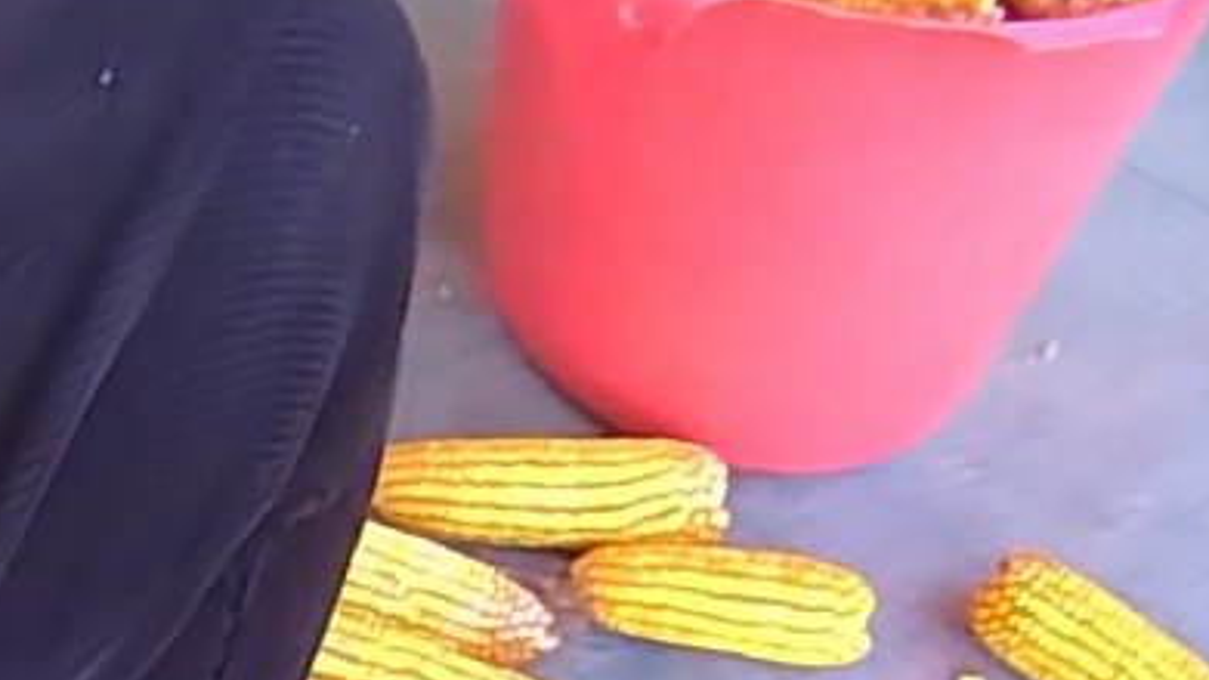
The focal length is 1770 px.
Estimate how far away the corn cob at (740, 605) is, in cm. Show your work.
Edges: (569, 570), (871, 627)
Physical span: about 13.8 cm
Span in the image = sqrt((871 - 569)^2 + (627 - 570)^2) = 307 px
Distance = focal length * physical span / span in the image = 1770 * 13.8 / 307 = 79.6 cm
